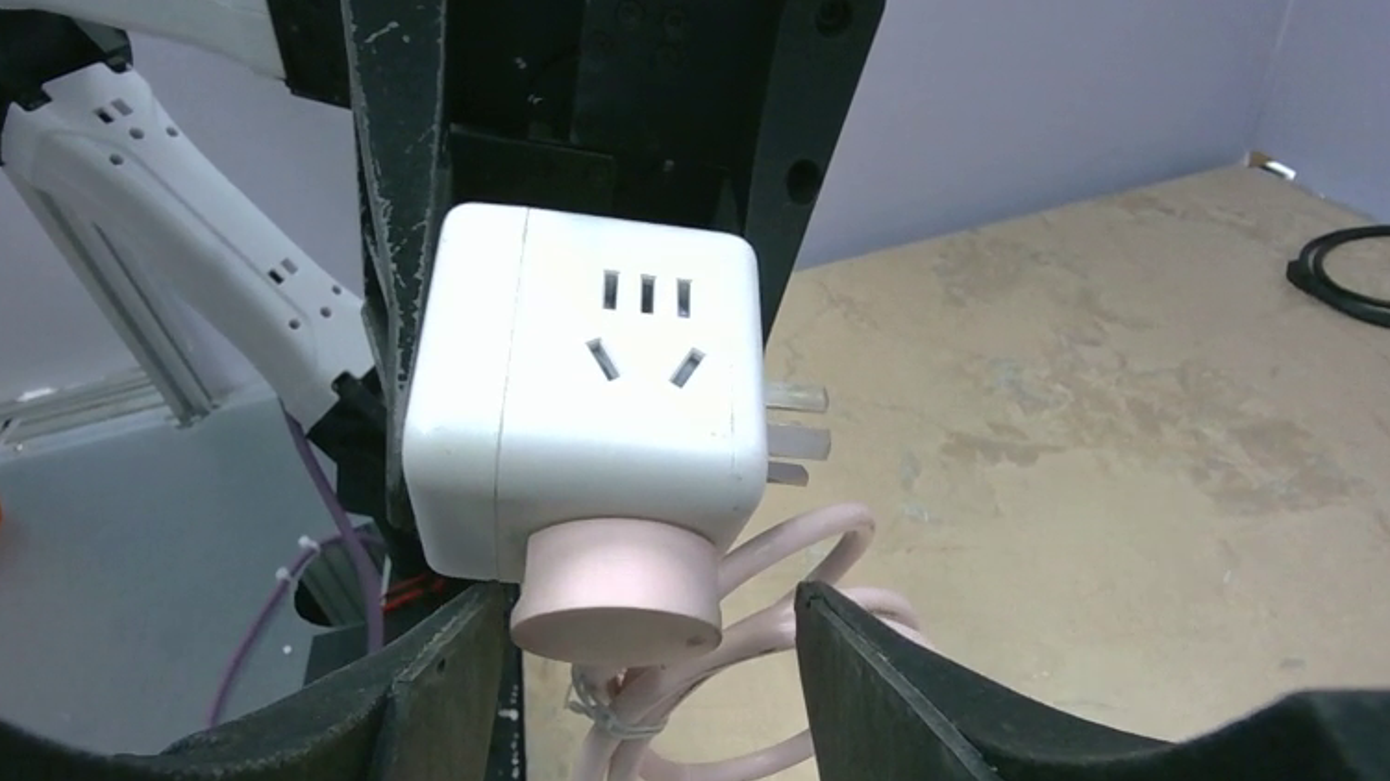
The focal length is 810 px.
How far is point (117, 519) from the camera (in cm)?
63.4
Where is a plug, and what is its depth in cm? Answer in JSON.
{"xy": [583, 443], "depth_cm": 12.3}
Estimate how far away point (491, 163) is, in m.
0.19
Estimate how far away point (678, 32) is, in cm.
17.3
